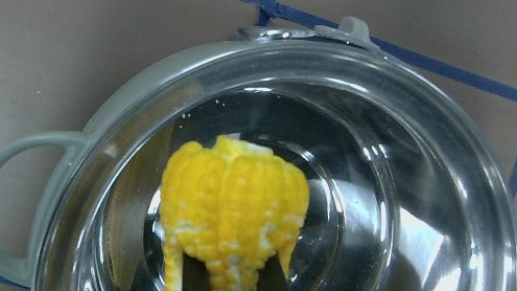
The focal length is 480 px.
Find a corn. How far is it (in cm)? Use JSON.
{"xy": [233, 199], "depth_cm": 14.2}
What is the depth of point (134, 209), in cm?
27.8
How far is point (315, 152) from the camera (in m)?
0.317
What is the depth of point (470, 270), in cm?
25.5
